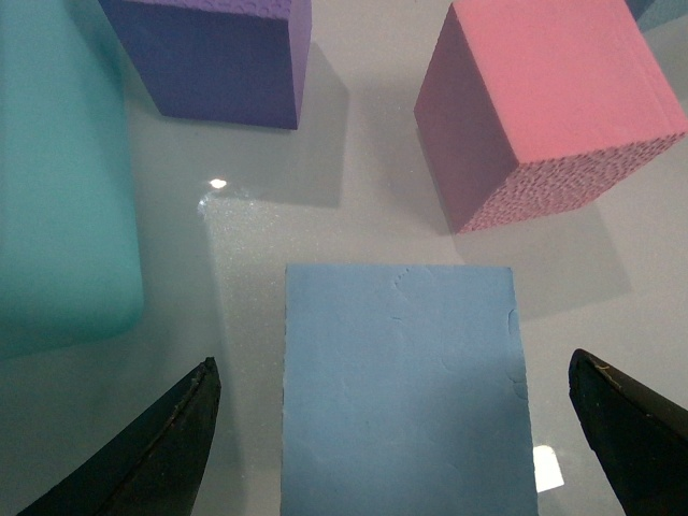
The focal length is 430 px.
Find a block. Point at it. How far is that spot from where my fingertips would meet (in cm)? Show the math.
Where the fingertips would meet: pixel (381, 354), depth: about 10.2 cm
Block: pixel (406, 421), depth: about 9.8 cm
Forward = object depth - fingertip depth = 9.8 - 10.2 = -0.4 cm
Right of the fingertips: about 0.6 cm
Down from the fingertips: about 1.5 cm
Distance = sqrt(forward^2 + right^2 + down^2) = sqrt((-0.4)^2 + 0.6^2 + 1.5^2) = 1.7 cm
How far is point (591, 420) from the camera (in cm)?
9.2
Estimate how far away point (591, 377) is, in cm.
9.1
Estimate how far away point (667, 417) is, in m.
0.075
